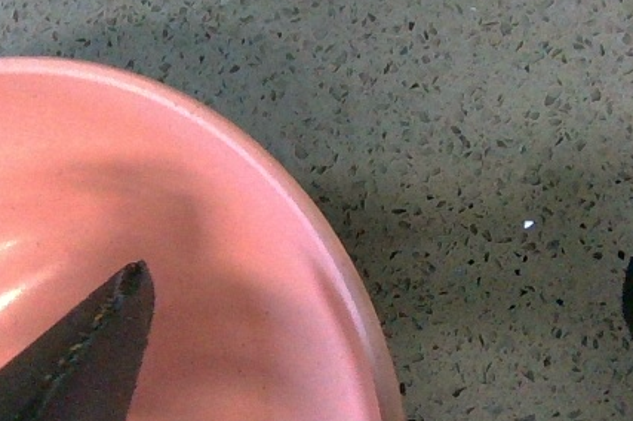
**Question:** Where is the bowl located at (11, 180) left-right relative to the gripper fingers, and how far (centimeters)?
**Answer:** 7.6 to the left

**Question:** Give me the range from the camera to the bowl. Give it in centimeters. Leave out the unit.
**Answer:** 12.9

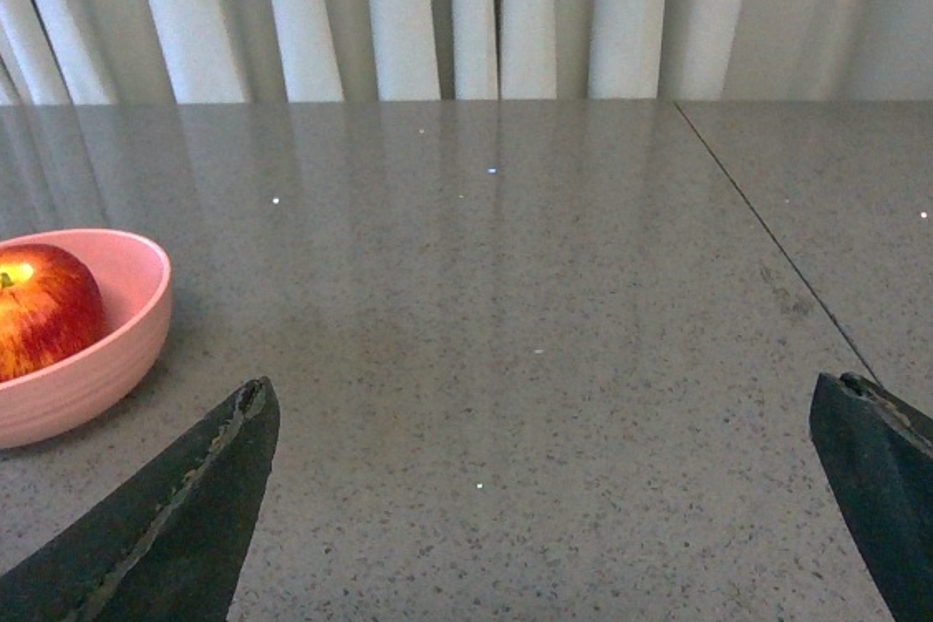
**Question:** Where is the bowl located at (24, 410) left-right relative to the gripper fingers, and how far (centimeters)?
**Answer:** 18.6 to the left

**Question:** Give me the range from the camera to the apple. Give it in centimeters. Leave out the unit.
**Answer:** 28.6

